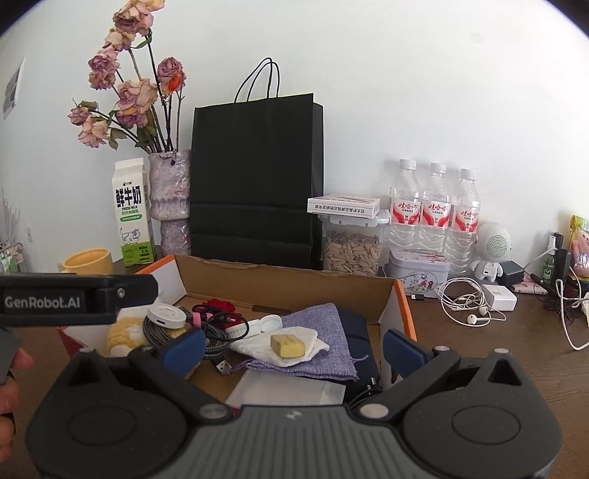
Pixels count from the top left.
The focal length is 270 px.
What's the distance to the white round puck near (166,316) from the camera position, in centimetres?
roughly 24.2 cm
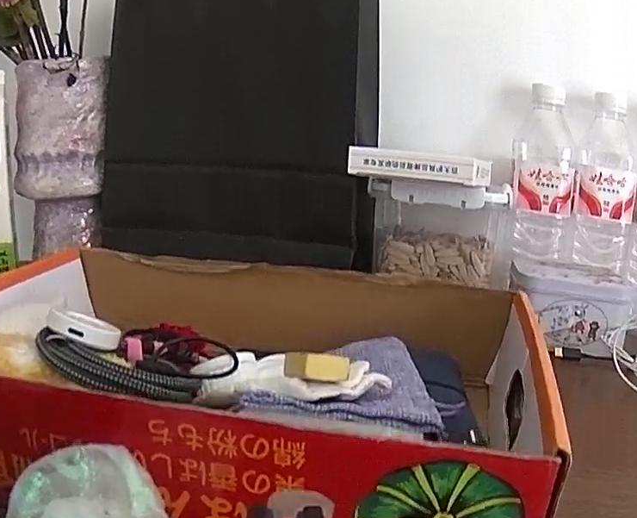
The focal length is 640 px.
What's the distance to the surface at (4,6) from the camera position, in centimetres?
roughly 57.0 cm
